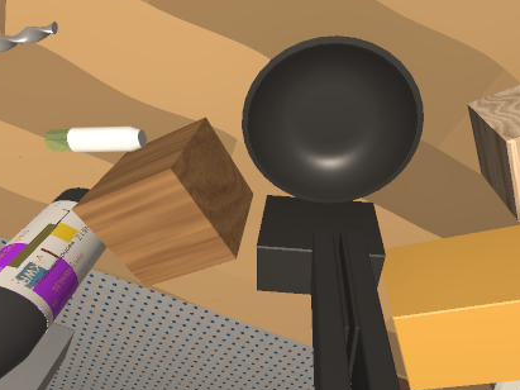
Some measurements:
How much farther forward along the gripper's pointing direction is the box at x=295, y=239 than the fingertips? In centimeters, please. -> around 8.2cm
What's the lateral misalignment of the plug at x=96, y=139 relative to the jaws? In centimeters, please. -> left 12.6cm
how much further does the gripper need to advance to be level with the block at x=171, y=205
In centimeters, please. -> around 6.7cm
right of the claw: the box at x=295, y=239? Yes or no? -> no
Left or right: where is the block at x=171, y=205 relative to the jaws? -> left
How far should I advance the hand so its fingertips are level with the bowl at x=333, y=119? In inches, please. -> around 4.7in
